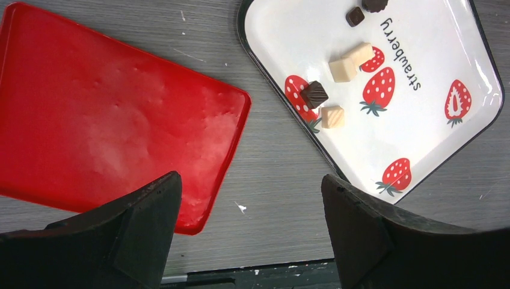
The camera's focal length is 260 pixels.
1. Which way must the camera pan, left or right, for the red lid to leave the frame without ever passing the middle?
Right.
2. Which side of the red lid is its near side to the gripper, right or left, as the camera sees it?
Right.
